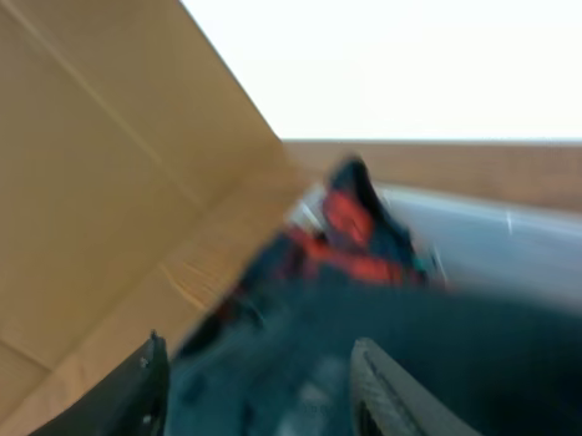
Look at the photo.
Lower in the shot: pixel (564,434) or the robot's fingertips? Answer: pixel (564,434)
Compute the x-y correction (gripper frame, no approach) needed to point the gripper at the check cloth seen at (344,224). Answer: right 5.4 centimeters / down 4.0 centimeters
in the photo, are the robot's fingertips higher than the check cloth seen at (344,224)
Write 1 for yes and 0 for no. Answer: 0
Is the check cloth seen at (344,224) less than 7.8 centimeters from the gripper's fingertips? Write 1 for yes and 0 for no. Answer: 0
